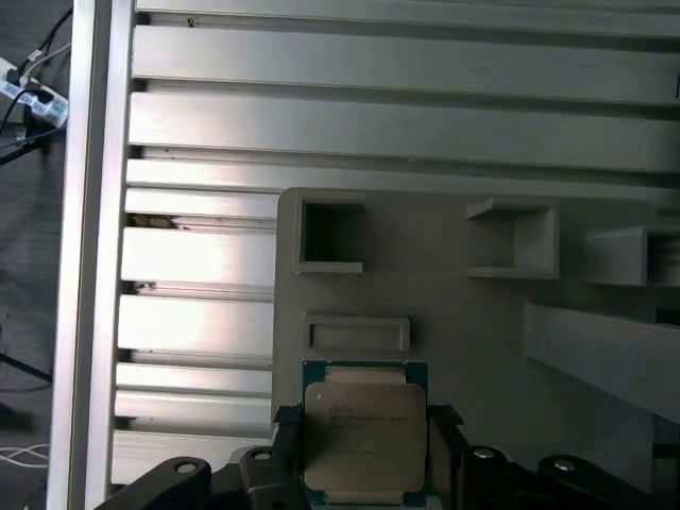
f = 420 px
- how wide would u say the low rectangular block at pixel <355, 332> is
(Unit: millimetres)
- 19 millimetres.
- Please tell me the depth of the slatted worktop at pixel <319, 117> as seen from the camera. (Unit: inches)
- 9.6 inches.
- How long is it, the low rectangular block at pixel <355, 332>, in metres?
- 0.056 metres.
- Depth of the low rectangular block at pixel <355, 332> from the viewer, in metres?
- 0.225 metres.
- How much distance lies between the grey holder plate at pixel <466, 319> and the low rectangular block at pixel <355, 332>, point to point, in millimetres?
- 65 millimetres.
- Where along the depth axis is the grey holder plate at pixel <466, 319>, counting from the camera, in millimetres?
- 237 millimetres.
